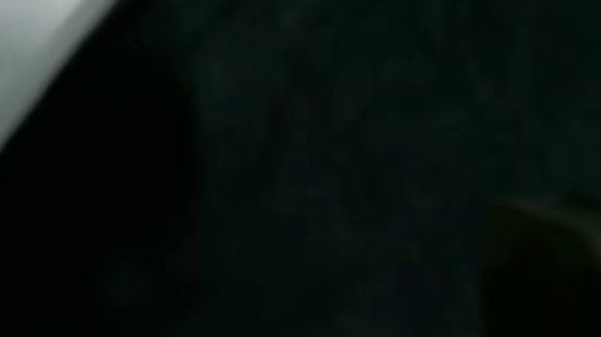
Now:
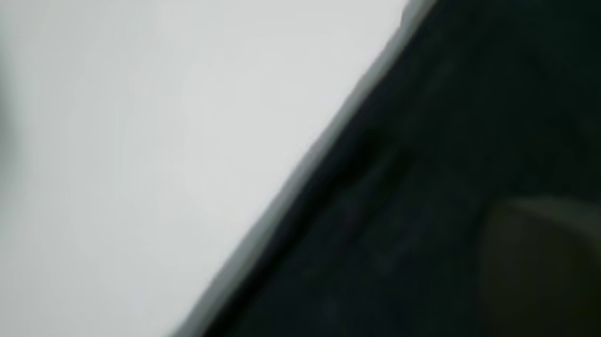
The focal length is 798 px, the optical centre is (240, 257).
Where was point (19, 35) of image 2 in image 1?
out of view
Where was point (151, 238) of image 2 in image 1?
out of view
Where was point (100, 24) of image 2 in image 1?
out of view
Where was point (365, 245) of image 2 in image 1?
out of view
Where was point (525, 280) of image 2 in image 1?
on the gripper
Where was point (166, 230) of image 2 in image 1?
out of view
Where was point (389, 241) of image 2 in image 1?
out of view
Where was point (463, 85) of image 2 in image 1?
out of view
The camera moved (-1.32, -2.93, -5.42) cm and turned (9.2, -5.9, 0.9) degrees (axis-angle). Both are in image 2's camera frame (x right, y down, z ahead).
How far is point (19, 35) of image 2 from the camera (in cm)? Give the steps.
Same point in image 1: out of view, so can't triangulate
Estimated depth ≈ 25.2 cm
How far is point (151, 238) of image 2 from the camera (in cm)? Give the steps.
Same point in image 1: out of view, so can't triangulate
Estimated depth ≈ 24.1 cm
